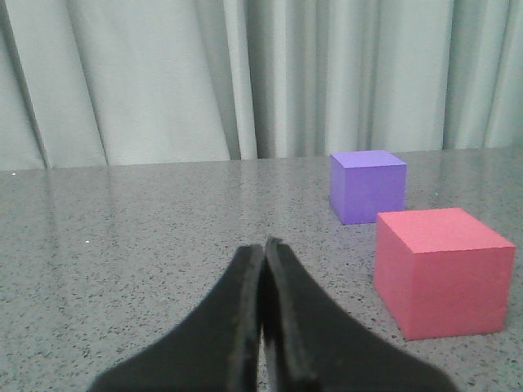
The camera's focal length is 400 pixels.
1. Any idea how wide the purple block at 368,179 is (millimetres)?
78 mm
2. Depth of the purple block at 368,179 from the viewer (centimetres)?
38.8 cm
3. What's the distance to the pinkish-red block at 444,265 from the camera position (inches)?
9.0 in
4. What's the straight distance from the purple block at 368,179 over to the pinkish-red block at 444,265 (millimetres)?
167 mm
